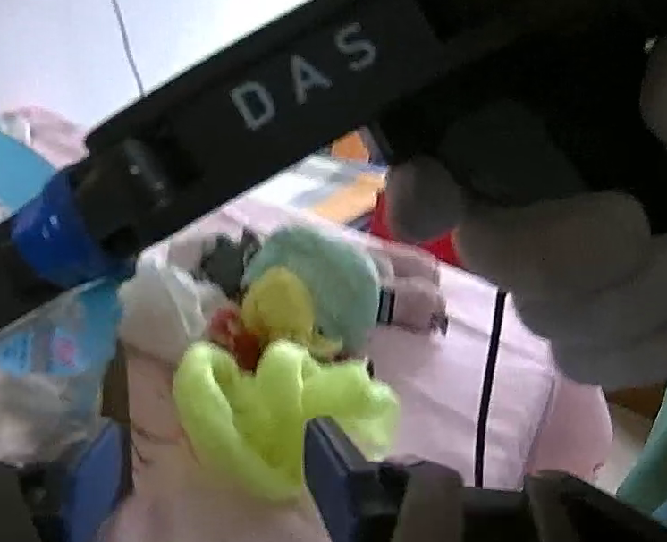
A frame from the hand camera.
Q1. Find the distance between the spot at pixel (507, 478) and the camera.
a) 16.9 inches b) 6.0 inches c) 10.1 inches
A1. a) 16.9 inches

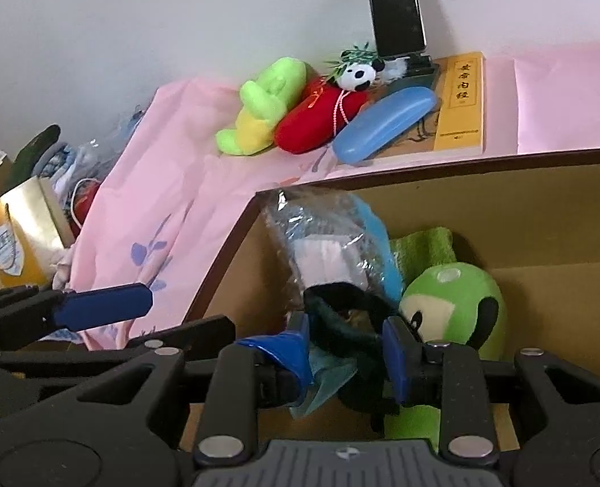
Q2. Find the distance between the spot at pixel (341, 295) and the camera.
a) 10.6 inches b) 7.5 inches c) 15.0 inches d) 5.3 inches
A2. a) 10.6 inches

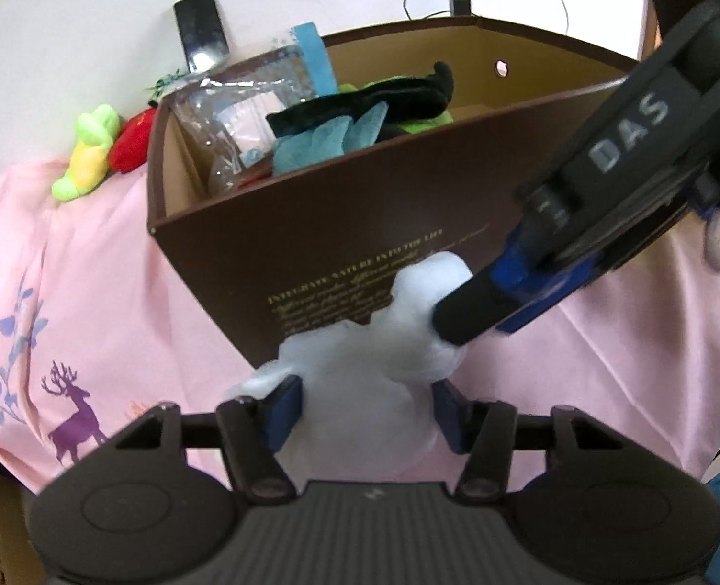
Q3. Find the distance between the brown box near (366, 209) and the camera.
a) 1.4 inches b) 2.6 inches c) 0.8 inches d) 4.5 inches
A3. d) 4.5 inches

